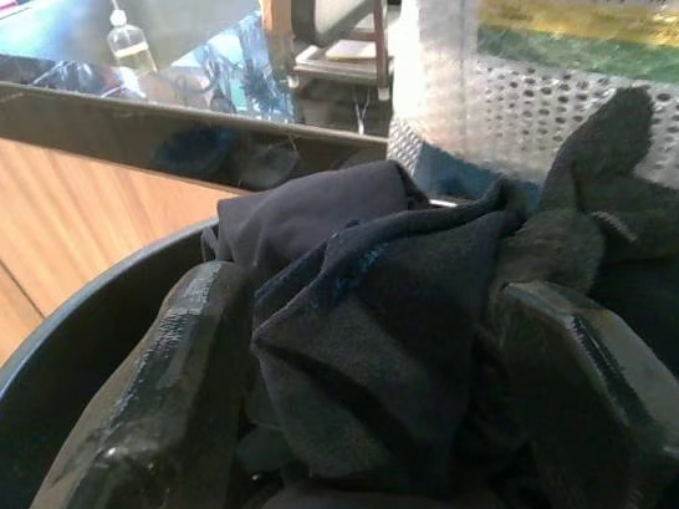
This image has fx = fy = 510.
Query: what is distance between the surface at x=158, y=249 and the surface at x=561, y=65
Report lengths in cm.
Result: 21.9 cm.
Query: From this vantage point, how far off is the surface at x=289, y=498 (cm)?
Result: 17.8 cm.
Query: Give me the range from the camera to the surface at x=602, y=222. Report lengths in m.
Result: 0.181 m.
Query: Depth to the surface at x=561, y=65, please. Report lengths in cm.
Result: 22.6 cm.
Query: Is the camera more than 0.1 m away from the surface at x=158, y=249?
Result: Yes.
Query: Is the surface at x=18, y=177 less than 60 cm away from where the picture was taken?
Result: No.
